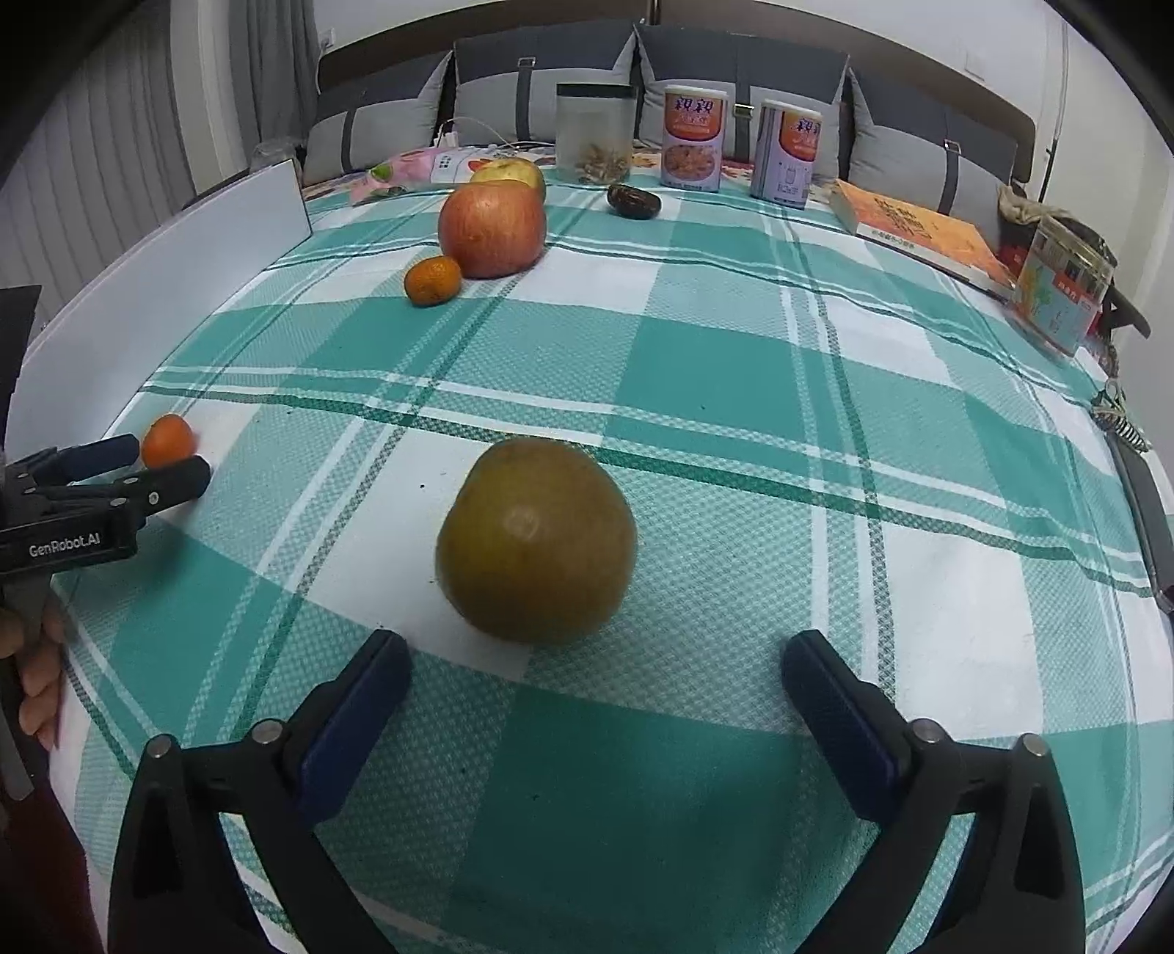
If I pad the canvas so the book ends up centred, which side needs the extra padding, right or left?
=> right
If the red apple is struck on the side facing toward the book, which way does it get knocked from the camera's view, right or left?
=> left
